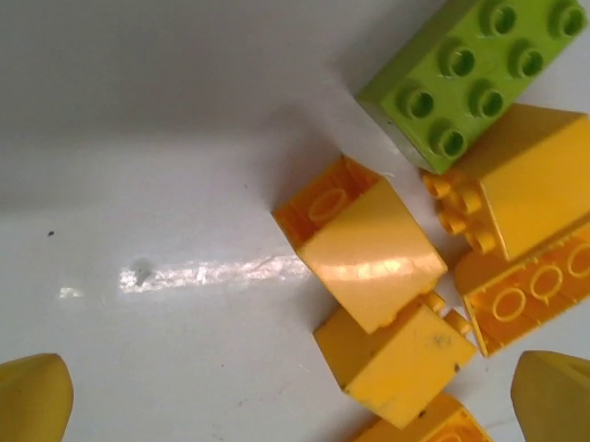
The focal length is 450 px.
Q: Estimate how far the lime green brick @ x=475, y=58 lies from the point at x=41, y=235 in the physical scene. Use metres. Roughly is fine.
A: 0.14 m
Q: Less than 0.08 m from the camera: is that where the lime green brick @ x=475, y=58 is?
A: nope
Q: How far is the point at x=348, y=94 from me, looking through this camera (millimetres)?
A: 141 mm
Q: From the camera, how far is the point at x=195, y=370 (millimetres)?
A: 162 mm
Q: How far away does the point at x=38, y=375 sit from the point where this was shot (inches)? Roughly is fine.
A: 3 in
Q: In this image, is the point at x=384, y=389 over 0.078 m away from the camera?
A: yep
